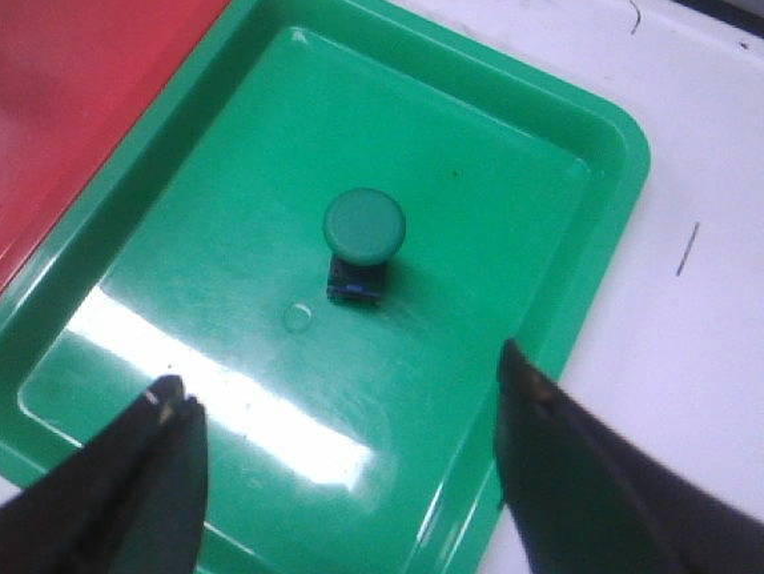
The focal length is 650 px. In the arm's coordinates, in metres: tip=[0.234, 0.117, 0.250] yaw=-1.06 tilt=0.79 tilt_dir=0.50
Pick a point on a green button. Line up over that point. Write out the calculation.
Green button: at (362, 221)
Where the gripper would land: (346, 498)
Offset right in the picture: about 0.009 m
Offset up in the picture: about 0.111 m
Picture right, in the arm's axes = (cos(yaw), sin(yaw)) = (cos(-1.06), sin(-1.06)) = (0.489, -0.872)
Picture up, in the arm's axes = (-sin(yaw), cos(yaw)) = (0.872, 0.489)
Move = offset right * picture right + offset up * picture up = 0.009 * (0.489, -0.872) + 0.111 * (0.872, 0.489) = (0.101, 0.046) m
Target = tip + move = (0.234, 0.117) + (0.101, 0.046) = (0.335, 0.163) m
Length of the move = sqrt(0.101^2 + 0.046^2) = 0.111 m
Lined up already (within 0.02 m)? 0.111 >= 0.02, so no
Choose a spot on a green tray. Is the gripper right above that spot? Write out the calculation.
Green tray: at (185, 267)
Where the gripper would land: (346, 498)
Offset right in the picture: about -0.087 m
Offset up in the picture: about 0.120 m
Picture right, in the arm's axes = (cos(yaw), sin(yaw)) = (cos(-1.06), sin(-1.06)) = (0.489, -0.872)
Picture up, in the arm's axes = (-sin(yaw), cos(yaw)) = (0.872, 0.489)
Move = offset right * picture right + offset up * picture up = -0.087 * (0.489, -0.872) + 0.120 * (0.872, 0.489) = (0.062, 0.135) m
Target = tip + move = (0.234, 0.117) + (0.062, 0.135) = (0.296, 0.252) m
Length of the move = sqrt(0.062^2 + 0.135^2) = 0.149 m
Lined up (within 0.02 m)? 0.149 >= 0.02, so no
